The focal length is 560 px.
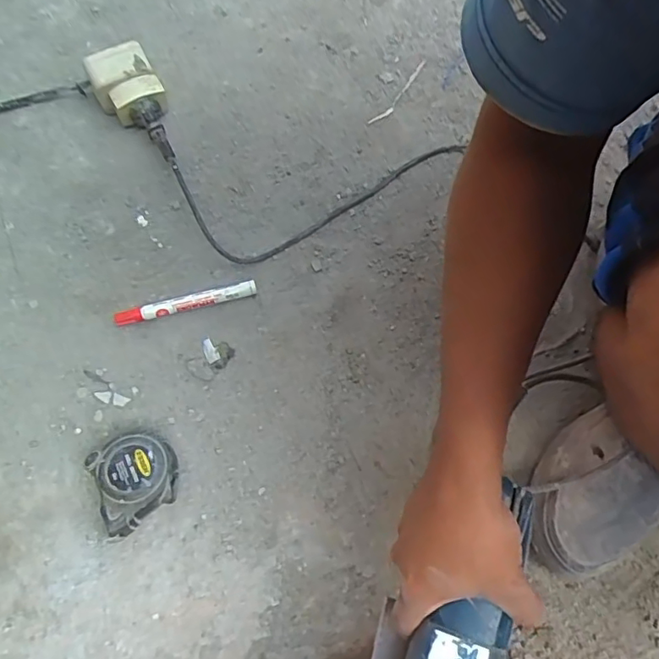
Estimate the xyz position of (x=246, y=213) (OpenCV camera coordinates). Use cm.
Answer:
(-9.7, -13.6, 65.7)

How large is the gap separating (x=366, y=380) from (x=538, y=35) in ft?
1.243

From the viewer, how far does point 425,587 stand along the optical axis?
363 millimetres

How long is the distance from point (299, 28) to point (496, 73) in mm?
549

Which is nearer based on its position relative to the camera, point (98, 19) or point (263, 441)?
point (263, 441)

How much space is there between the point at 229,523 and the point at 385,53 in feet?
2.003

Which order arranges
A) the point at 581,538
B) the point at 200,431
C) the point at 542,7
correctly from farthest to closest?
1. the point at 200,431
2. the point at 581,538
3. the point at 542,7

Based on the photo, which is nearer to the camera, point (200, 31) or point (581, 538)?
point (581, 538)

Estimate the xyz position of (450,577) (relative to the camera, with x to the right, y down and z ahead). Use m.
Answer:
(0.077, 0.157, 0.352)

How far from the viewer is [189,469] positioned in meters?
0.534

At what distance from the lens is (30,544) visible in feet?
1.648

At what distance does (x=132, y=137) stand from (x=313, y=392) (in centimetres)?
37.9

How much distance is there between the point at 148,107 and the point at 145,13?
19.1cm

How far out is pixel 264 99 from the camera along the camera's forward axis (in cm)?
70.7

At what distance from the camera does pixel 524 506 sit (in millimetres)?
395

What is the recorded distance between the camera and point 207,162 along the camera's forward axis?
67.4cm

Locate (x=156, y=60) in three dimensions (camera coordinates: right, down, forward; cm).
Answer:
(-21.5, -33.6, 70.3)

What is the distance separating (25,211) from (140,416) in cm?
27.1

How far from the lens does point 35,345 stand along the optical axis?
58.2 centimetres

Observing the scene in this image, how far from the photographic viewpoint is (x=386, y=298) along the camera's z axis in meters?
0.620

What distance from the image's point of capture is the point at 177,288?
2.030ft

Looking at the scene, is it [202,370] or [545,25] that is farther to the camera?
[202,370]

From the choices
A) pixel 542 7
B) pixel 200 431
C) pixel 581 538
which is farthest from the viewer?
pixel 200 431
